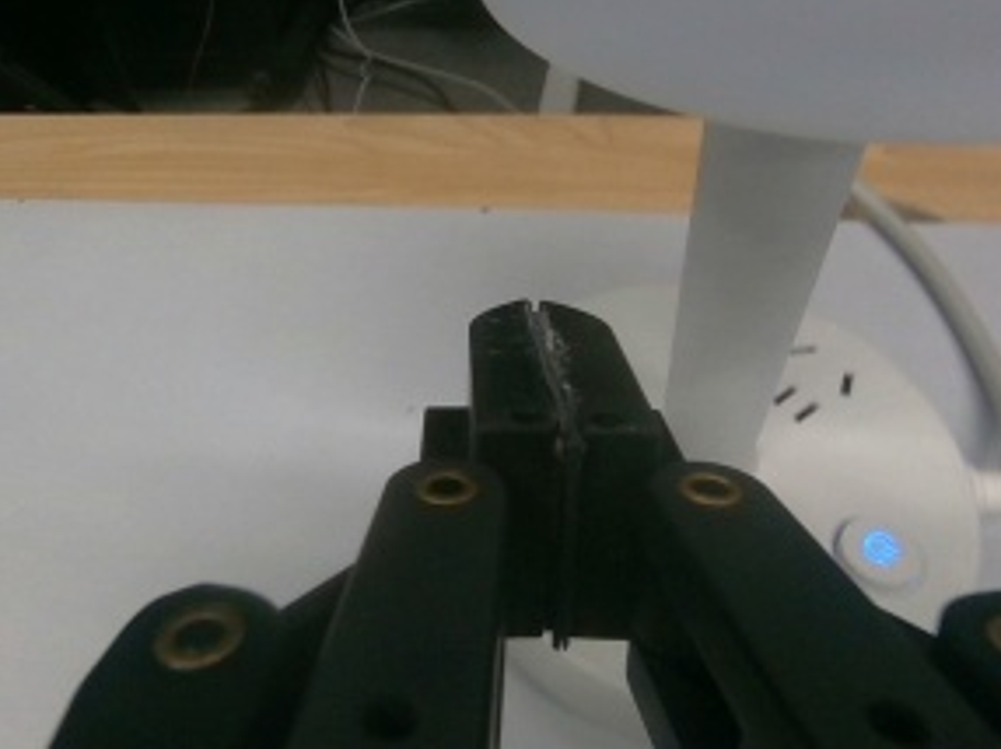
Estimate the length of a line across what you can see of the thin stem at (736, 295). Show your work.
True size ≈ 2.1 cm
Edge pixels: (680, 285), (804, 308)
Apparent size = sqrt((804 - 680)^2 + (308 - 285)^2) = 126 px
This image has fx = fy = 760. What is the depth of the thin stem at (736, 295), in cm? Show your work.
Distance = focal length * true size / apparent size = 760 * 2.1 / 126 = 12.7 cm
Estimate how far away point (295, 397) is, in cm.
23.7
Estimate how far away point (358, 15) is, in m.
1.73
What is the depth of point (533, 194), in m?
0.33
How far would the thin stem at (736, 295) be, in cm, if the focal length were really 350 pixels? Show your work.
Distance = focal length * true size / apparent size = 350 * 2.1 / 126 = 5.8 cm
